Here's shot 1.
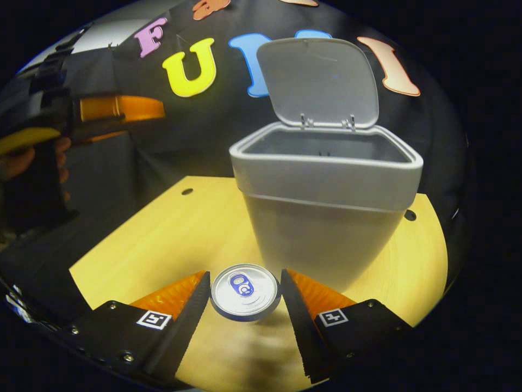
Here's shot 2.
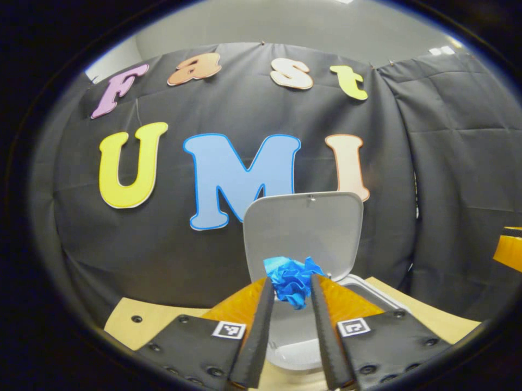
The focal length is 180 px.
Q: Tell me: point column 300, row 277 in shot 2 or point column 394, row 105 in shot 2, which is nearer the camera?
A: Looking at point column 300, row 277 in shot 2 and point column 394, row 105 in shot 2, the camera sits closer to point column 300, row 277 in shot 2.
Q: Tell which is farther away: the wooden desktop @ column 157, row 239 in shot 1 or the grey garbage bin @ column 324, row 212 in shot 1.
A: Looking at the wooden desktop @ column 157, row 239 in shot 1 and the grey garbage bin @ column 324, row 212 in shot 1, the one further back is the wooden desktop.
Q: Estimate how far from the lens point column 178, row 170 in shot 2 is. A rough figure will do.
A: Relative to the camera, point column 178, row 170 in shot 2 sits at a depth of 21 in.
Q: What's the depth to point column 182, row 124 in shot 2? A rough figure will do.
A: Relative to the camera, point column 182, row 124 in shot 2 sits at a depth of 21 in.
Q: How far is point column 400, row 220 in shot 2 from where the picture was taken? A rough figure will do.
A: Point column 400, row 220 in shot 2 appears at a camera distance of 23 in.
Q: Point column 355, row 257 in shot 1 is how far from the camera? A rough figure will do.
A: By my estimate, point column 355, row 257 in shot 1 is 7 in from the camera.
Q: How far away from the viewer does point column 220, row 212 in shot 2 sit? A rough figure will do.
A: By my estimate, point column 220, row 212 in shot 2 is 22 in from the camera.
